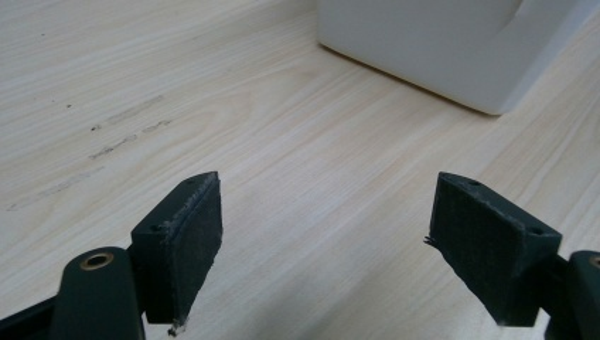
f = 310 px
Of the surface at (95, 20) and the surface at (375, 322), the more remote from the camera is the surface at (95, 20).
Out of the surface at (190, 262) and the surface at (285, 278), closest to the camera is the surface at (190, 262).
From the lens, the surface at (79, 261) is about 6.3 centimeters away.
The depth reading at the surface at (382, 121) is 20.5 centimeters.
